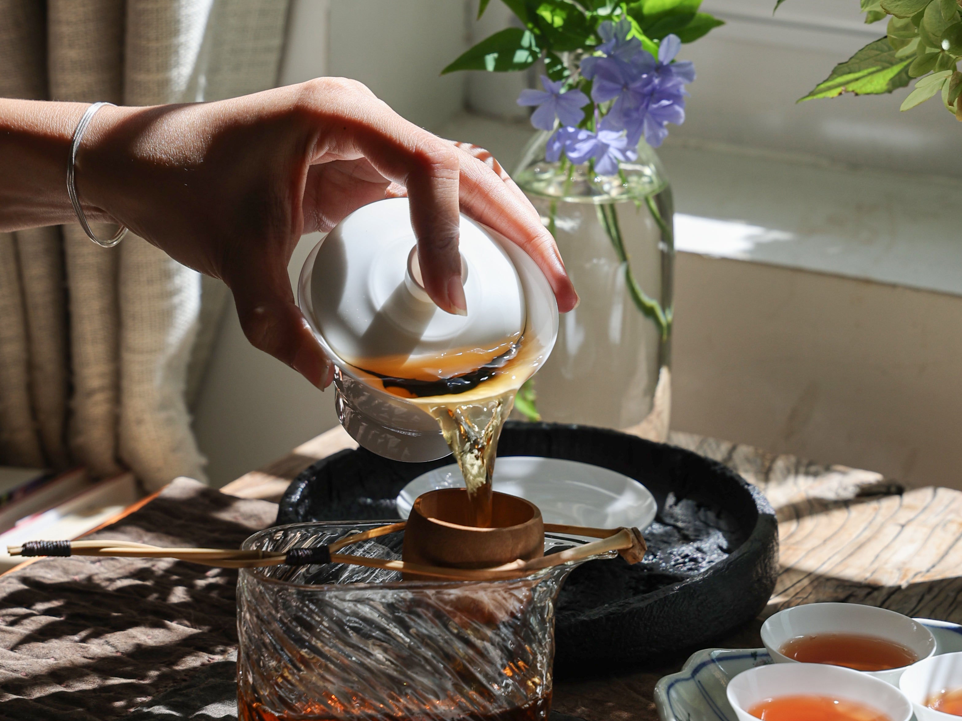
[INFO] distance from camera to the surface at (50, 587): 98 cm.
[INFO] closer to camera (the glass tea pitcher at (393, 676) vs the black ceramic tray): The glass tea pitcher.
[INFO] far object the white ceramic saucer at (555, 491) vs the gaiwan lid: The white ceramic saucer.
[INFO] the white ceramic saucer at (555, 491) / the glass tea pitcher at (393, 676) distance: 23 cm.
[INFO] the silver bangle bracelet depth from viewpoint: 94 cm.
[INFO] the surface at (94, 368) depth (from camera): 132 cm.
